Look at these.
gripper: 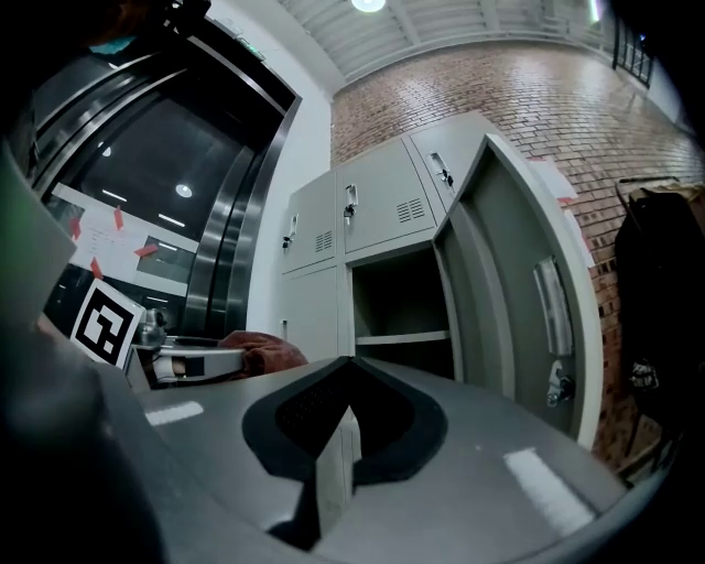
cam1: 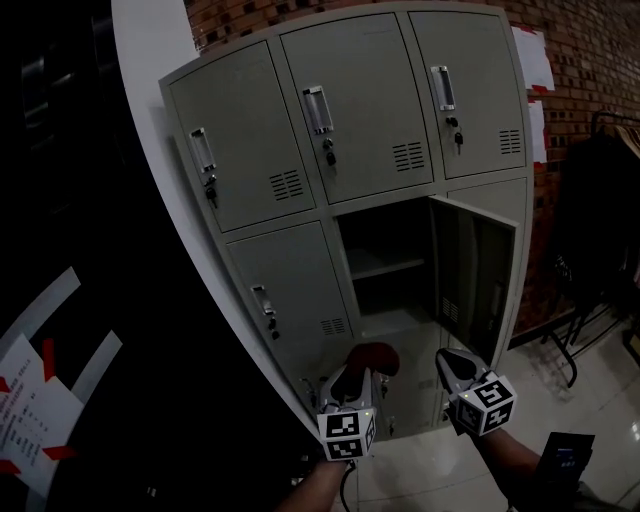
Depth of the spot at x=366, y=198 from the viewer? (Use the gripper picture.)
50.2 cm
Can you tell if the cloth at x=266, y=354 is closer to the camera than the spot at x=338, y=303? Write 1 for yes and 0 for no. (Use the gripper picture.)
1
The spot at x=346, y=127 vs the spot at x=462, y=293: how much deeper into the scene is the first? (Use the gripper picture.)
123.5 cm
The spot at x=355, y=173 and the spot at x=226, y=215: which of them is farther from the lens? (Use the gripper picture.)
The spot at x=226, y=215
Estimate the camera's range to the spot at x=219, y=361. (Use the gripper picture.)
13.7 cm
